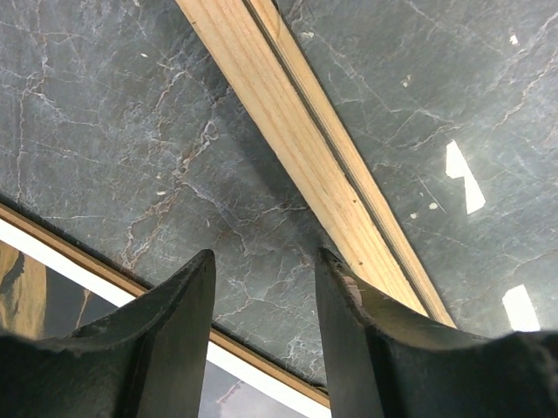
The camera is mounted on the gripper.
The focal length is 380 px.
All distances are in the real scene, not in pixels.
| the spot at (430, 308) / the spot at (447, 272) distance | 18 mm |
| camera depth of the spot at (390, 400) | 60 mm |
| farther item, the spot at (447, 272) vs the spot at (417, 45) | the spot at (447, 272) |
